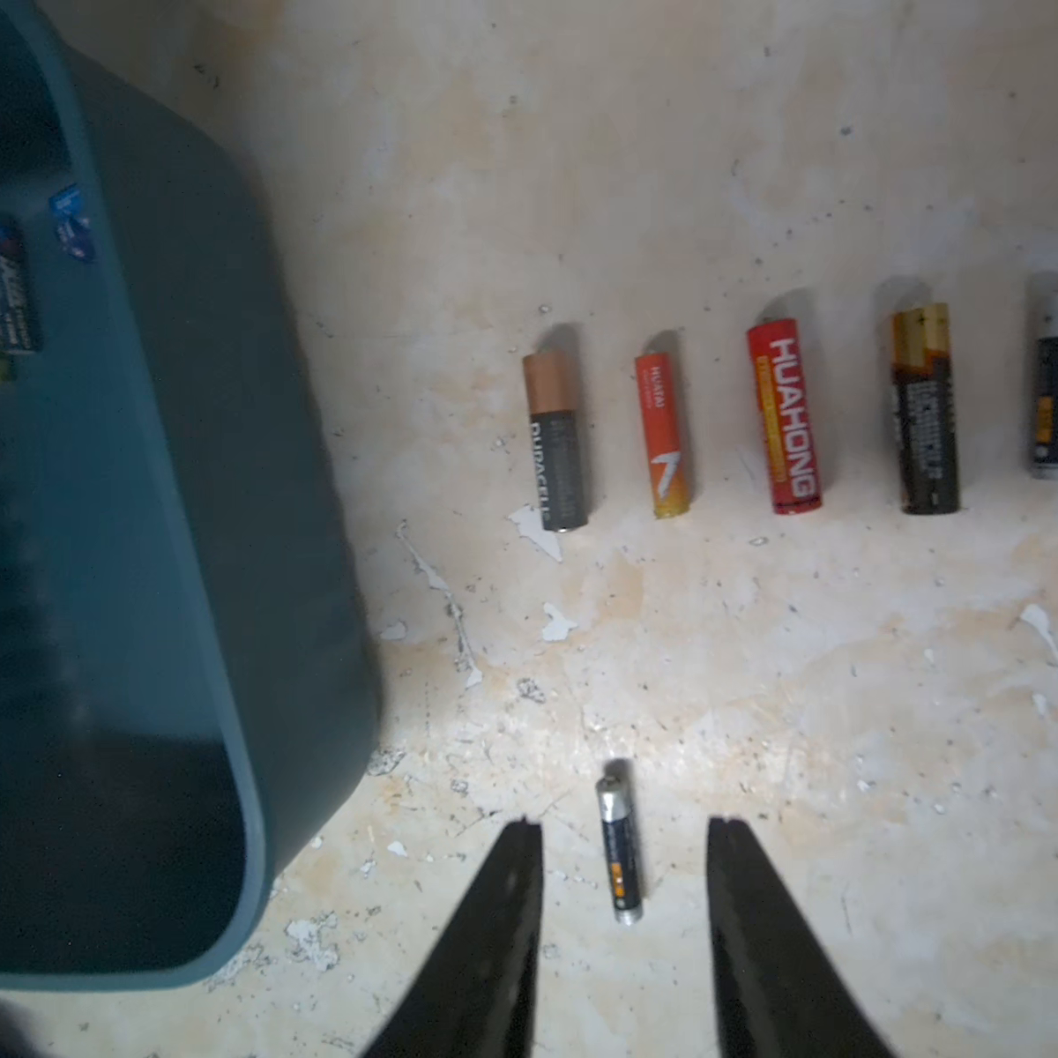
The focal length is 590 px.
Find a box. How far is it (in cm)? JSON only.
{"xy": [302, 460], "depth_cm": 18.4}
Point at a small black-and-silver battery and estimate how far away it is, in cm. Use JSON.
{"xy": [619, 852], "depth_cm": 18.4}
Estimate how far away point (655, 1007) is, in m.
0.20
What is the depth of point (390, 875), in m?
0.22
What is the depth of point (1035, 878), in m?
0.17
